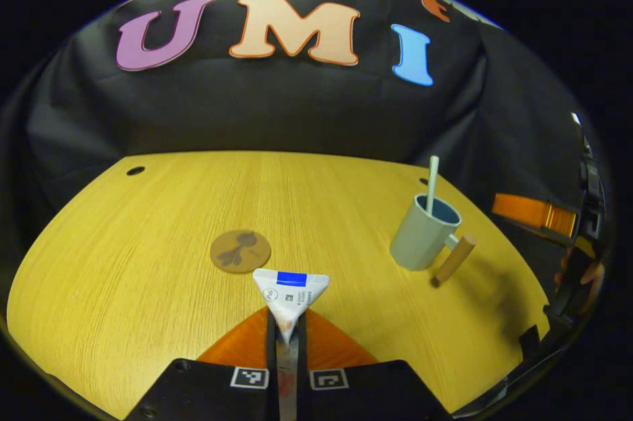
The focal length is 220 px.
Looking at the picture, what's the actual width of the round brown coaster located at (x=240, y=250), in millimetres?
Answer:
82 mm
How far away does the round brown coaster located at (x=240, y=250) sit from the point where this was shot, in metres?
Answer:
0.284 m
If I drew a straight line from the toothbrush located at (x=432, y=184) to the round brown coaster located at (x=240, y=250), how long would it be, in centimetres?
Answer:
28.5 cm
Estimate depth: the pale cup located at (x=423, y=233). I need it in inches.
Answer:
9.4 in
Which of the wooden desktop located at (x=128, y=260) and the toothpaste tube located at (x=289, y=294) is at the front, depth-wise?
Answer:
the toothpaste tube
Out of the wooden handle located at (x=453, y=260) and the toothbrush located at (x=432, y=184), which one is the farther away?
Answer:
the toothbrush
